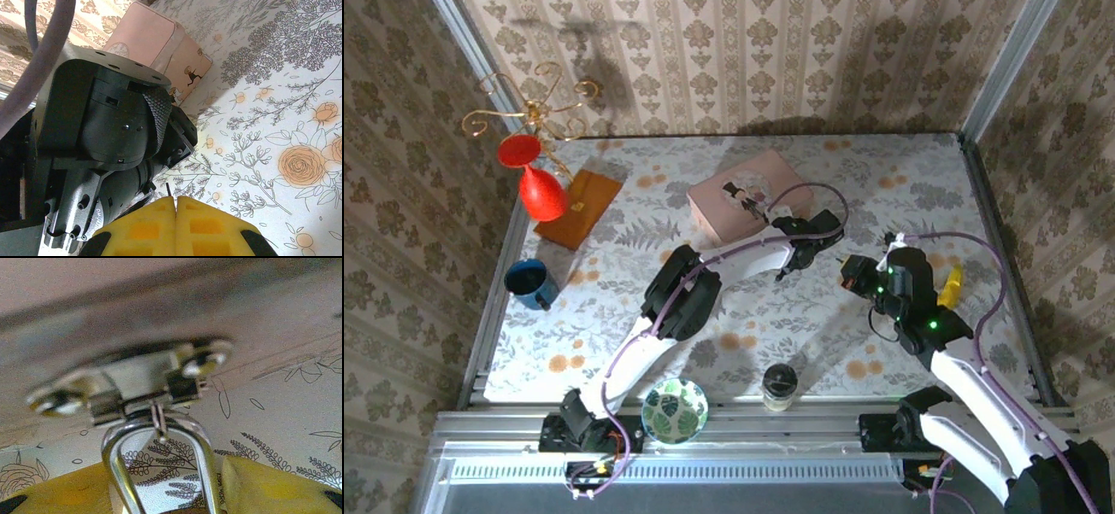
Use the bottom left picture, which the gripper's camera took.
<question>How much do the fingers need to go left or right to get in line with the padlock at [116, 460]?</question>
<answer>Best guess: 1.9 centimeters left.</answer>
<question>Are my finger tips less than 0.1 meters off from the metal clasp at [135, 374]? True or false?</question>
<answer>true</answer>
